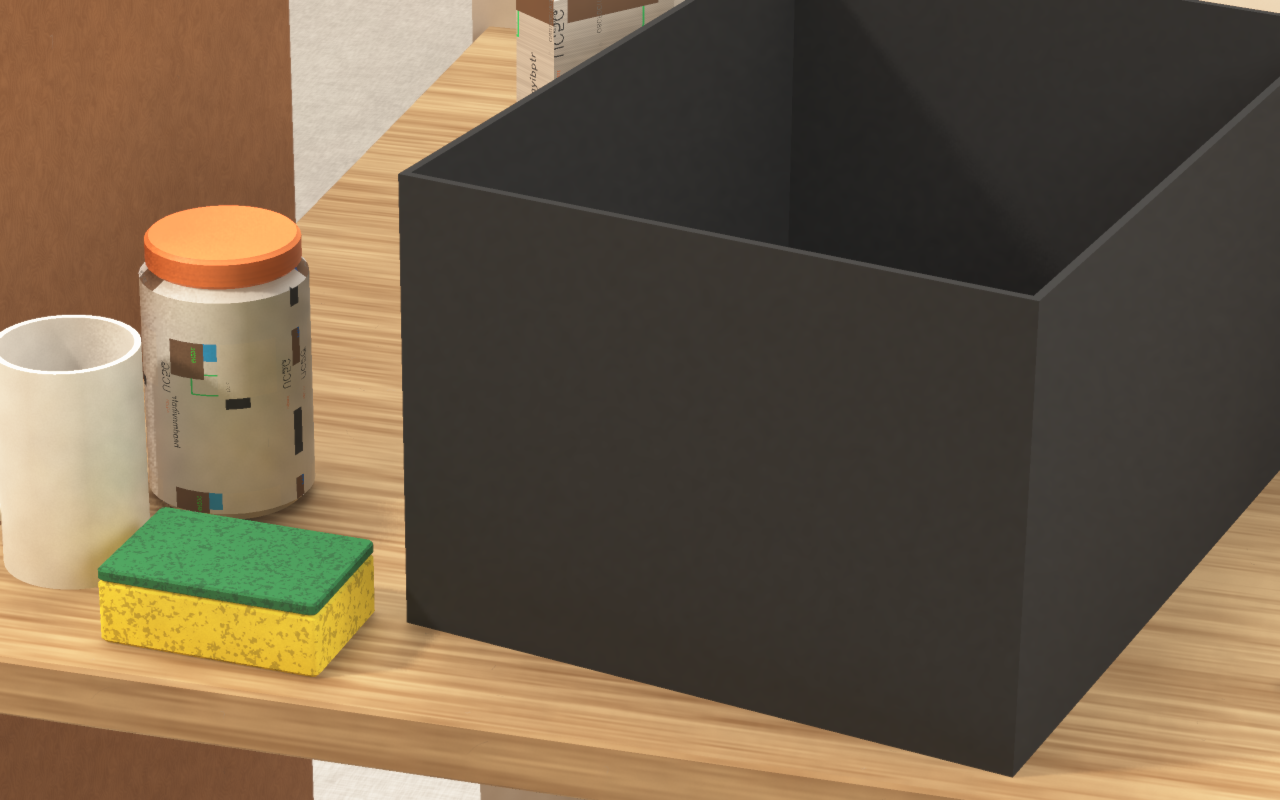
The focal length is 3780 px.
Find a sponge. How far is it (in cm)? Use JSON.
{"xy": [237, 591], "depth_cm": 168.3}
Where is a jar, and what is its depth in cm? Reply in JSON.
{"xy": [227, 361], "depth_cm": 179.3}
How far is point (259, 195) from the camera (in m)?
2.564
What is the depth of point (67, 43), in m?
2.216
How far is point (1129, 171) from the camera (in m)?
1.926
